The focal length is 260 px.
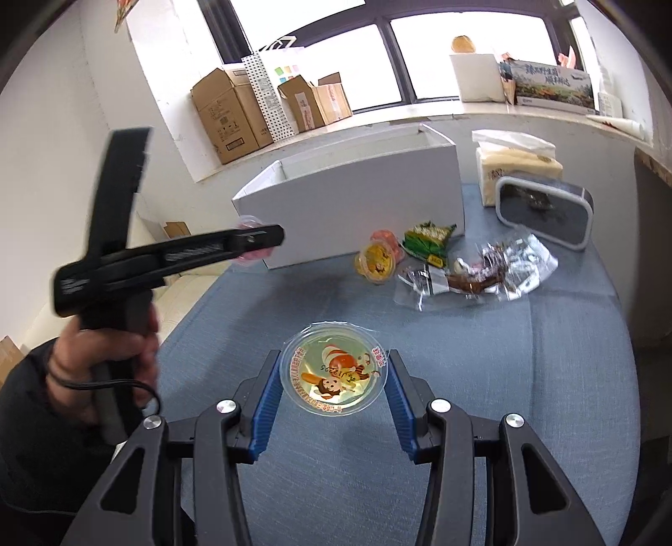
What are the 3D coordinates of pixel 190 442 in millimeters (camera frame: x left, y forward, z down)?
(43, 61, 46)

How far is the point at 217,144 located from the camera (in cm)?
86.3

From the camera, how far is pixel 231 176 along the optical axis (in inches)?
29.70

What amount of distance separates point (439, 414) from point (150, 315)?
0.169m

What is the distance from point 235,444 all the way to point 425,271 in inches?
9.26

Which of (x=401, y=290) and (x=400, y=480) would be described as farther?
(x=401, y=290)

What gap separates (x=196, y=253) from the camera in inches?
4.92

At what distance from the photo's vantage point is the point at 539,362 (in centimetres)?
15.0

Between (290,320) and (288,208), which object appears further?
(288,208)

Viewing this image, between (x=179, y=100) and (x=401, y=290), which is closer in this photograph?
(x=401, y=290)

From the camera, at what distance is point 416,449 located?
0.208ft

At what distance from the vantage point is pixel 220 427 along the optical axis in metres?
0.064

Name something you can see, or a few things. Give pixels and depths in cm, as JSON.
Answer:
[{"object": "tissue pack", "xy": [517, 168], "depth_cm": 25.9}, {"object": "yellow jelly cup", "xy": [334, 374], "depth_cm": 10.3}, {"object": "grey-rimmed black case", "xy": [544, 212], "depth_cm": 22.2}]

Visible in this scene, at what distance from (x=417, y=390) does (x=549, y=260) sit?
217 millimetres

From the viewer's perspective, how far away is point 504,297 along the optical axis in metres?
0.206

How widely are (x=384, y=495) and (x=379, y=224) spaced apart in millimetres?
280

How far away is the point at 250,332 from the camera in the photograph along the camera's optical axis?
287 mm

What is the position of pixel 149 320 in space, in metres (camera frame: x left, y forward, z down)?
(0.118, 0.137, 0.020)
